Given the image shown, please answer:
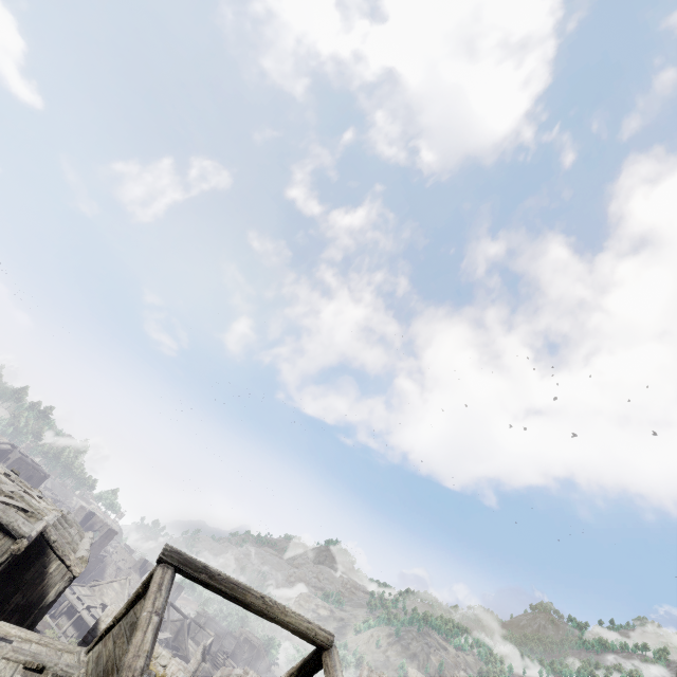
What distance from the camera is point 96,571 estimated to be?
7512cm

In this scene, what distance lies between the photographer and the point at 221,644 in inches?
2598

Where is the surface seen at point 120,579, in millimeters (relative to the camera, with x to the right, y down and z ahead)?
(-26095, 28749, 40438)

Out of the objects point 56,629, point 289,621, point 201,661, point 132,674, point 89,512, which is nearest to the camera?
point 132,674

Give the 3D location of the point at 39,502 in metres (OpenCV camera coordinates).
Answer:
(-14.50, 7.98, 16.42)

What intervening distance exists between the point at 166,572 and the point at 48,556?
965 centimetres

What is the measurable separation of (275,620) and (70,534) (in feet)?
48.4

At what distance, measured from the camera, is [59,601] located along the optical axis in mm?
43281

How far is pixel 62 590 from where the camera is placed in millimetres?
13133

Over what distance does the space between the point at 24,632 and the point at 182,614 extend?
50557 millimetres

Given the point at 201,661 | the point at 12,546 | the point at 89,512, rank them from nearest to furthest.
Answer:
the point at 12,546, the point at 201,661, the point at 89,512

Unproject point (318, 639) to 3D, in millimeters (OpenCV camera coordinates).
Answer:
(-507, 7800, 8773)

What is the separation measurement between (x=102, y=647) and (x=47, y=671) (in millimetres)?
1040

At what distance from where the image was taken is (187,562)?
27.3ft

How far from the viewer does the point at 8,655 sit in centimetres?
777

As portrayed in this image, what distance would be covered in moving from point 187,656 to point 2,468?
144ft

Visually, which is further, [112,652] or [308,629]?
[308,629]

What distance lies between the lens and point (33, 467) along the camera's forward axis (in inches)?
1903

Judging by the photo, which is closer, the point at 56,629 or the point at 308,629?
the point at 308,629

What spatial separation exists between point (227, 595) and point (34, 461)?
60.6 metres

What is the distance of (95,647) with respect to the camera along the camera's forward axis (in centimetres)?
906

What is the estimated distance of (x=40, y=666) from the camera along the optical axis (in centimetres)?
777

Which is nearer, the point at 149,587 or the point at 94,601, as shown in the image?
the point at 149,587
